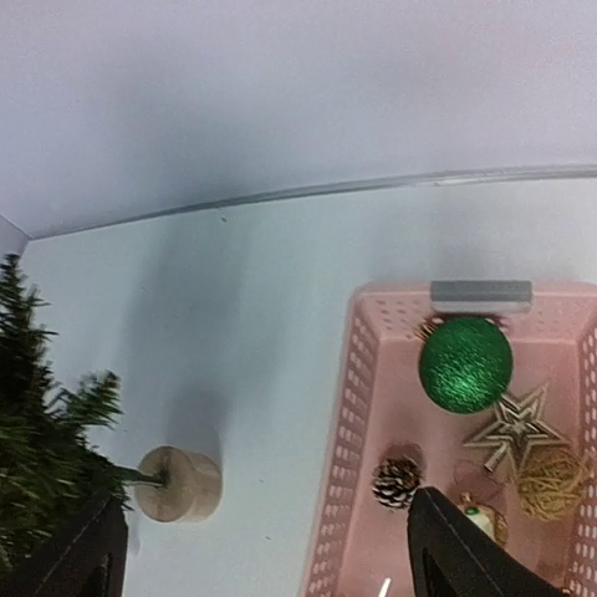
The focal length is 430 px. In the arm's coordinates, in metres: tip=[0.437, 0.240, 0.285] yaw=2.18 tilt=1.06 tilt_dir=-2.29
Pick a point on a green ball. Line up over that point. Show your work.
Green ball: at (465, 363)
Spot straight below the gripper: (402, 521)
Error right in the picture ≈ 0.068 m
Error up in the picture ≈ 0.103 m
Picture right, in the arm's axes = (cos(yaw), sin(yaw)) = (cos(2.18), sin(2.18)) = (-0.572, 0.820)
Picture up, in the arm's axes = (-sin(yaw), cos(yaw)) = (-0.820, -0.572)
Move = error right × picture right + error up × picture up = 0.068 × (-0.572, 0.820) + 0.103 × (-0.820, -0.572) = (-0.123, -0.003) m
Goal = tip + move = (0.437, 0.240) + (-0.123, -0.003) = (0.314, 0.237) m
Distance to move = √((-0.123)² + (-0.003)²) = 0.123 m
Lined up already (within 0.02 m)? 0.123 ≥ 0.02, so no
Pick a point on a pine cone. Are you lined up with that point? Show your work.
Pine cone: at (397, 480)
Spot straight below the gripper: (402, 521)
Error right in the picture ≈ 0.004 m
Error up in the picture ≈ 0.032 m
Picture right, in the arm's axes = (cos(yaw), sin(yaw)) = (cos(2.18), sin(2.18)) = (-0.572, 0.820)
Picture up, in the arm's axes = (-sin(yaw), cos(yaw)) = (-0.820, -0.572)
Move = error right × picture right + error up × picture up = 0.004 × (-0.572, 0.820) + 0.032 × (-0.820, -0.572) = (-0.029, -0.015) m
Goal = tip + move = (0.437, 0.240) + (-0.029, -0.015) = (0.408, 0.225) m
Distance to move = √((-0.029)² + (-0.015)²) = 0.033 m
Lined up (within 0.02 m)? 0.033 ≥ 0.02, so no
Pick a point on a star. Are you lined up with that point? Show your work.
Star: at (515, 429)
Spot straight below the gripper: (402, 521)
Error right in the picture ≈ 0.106 m
Error up in the picture ≈ 0.059 m
Picture right, in the arm's axes = (cos(yaw), sin(yaw)) = (cos(2.18), sin(2.18)) = (-0.572, 0.820)
Picture up, in the arm's axes = (-sin(yaw), cos(yaw)) = (-0.820, -0.572)
Move = error right × picture right + error up × picture up = 0.106 × (-0.572, 0.820) + 0.059 × (-0.820, -0.572) = (-0.109, 0.053) m
Goal = tip + move = (0.437, 0.240) + (-0.109, 0.053) = (0.328, 0.293) m
Distance to move = √((-0.109)² + 0.053²) = 0.121 m
Lined up (within 0.02 m)? 0.121 ≥ 0.02, so no
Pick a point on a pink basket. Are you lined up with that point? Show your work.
Pink basket: at (360, 374)
Spot straight below the gripper: (402, 521)
Error right in the picture ≈ -0.016 m
Error up in the picture ≈ 0.121 m
Picture right, in the arm's axes = (cos(yaw), sin(yaw)) = (cos(2.18), sin(2.18)) = (-0.572, 0.820)
Picture up, in the arm's axes = (-sin(yaw), cos(yaw)) = (-0.820, -0.572)
Move = error right × picture right + error up × picture up = -0.016 × (-0.572, 0.820) + 0.121 × (-0.820, -0.572) = (-0.090, -0.082) m
Goal = tip + move = (0.437, 0.240) + (-0.090, -0.082) = (0.347, 0.158) m
Distance to move = √((-0.090)² + (-0.082)²) = 0.122 m
Lined up (within 0.02 m)? 0.122 ≥ 0.02, so no
